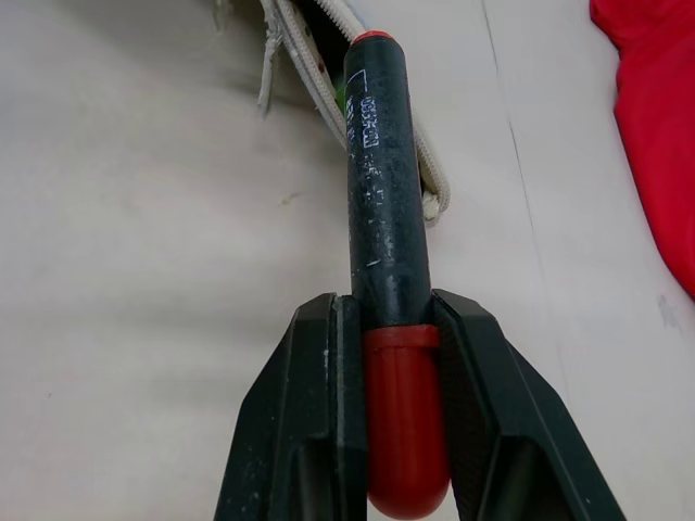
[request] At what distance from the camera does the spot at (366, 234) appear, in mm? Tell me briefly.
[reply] 95 millimeters.
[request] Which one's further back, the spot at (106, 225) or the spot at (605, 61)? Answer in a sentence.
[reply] The spot at (605, 61) is more distant.
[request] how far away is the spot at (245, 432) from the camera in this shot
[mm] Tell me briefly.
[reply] About 61 millimeters.
